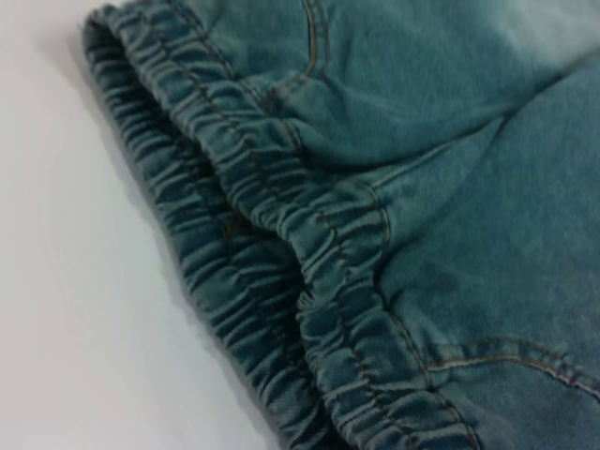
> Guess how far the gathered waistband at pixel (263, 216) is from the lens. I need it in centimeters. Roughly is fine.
21 centimeters
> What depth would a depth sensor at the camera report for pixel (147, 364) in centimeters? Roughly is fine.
18 centimeters
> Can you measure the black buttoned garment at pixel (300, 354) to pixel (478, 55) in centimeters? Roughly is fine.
no black buttoned garment in this image
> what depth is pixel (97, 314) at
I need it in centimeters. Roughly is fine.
18 centimeters
